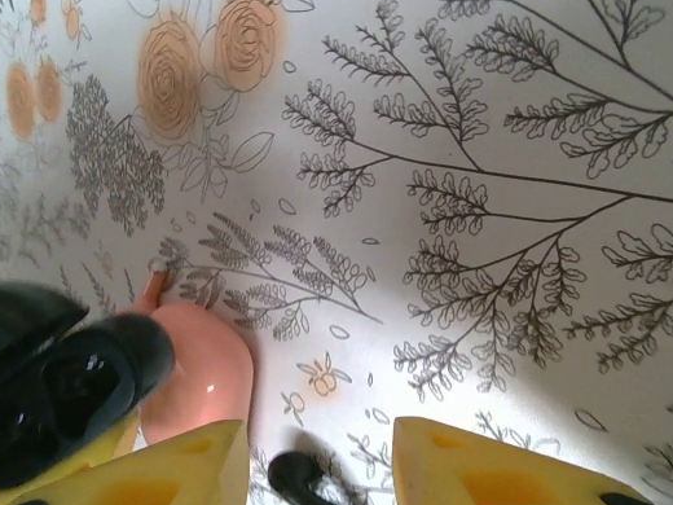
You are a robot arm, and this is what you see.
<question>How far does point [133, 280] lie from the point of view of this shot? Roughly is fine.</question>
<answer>approx. 8 inches</answer>
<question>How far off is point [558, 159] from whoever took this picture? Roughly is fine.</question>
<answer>approx. 4 inches</answer>
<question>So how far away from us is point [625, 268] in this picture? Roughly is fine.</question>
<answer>approx. 3 inches</answer>
